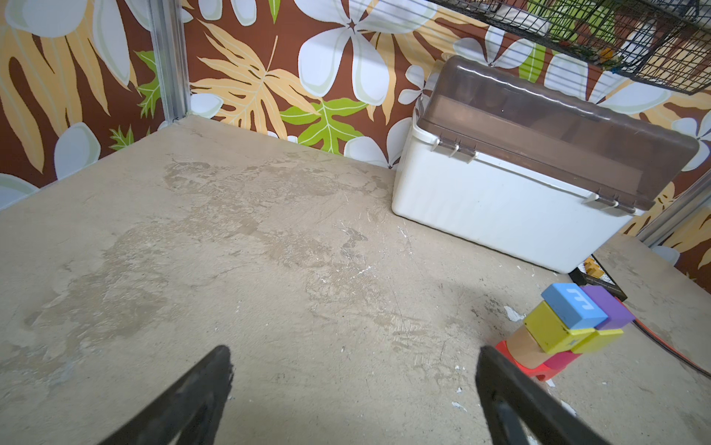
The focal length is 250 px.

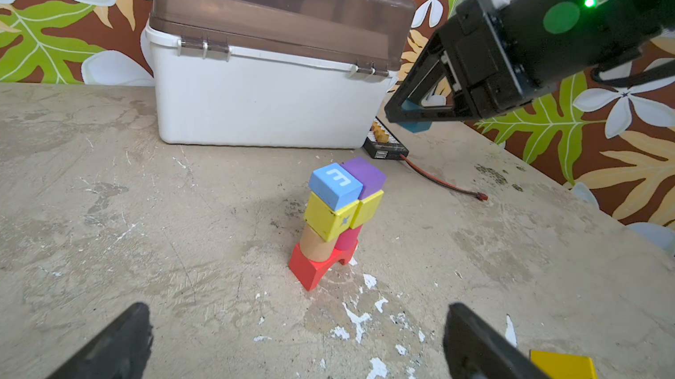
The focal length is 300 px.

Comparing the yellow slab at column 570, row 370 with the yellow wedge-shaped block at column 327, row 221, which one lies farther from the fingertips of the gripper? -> yellow slab
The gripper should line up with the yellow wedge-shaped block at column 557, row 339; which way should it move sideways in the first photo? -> right
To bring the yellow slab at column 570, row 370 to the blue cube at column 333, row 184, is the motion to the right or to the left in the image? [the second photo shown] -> left
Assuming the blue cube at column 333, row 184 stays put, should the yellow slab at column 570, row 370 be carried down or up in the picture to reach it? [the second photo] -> up
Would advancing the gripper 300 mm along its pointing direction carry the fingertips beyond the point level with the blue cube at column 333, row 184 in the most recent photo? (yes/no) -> yes
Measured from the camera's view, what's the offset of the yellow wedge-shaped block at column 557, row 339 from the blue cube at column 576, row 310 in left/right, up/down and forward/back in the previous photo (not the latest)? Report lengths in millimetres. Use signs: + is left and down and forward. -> 5, 26, 12
